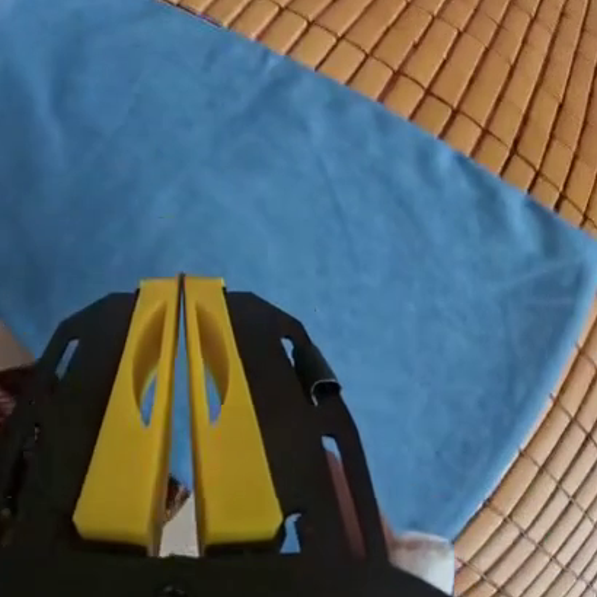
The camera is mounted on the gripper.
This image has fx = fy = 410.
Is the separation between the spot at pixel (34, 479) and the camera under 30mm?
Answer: no
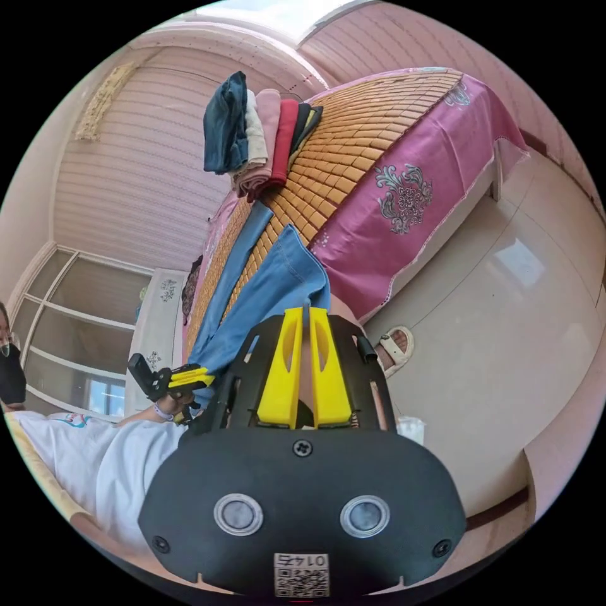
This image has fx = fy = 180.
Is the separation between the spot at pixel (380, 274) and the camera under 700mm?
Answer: yes
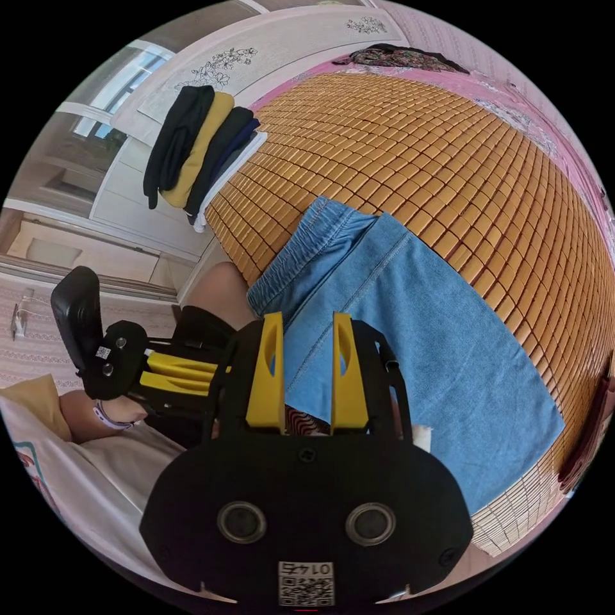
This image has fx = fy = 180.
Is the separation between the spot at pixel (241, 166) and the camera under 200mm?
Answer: no
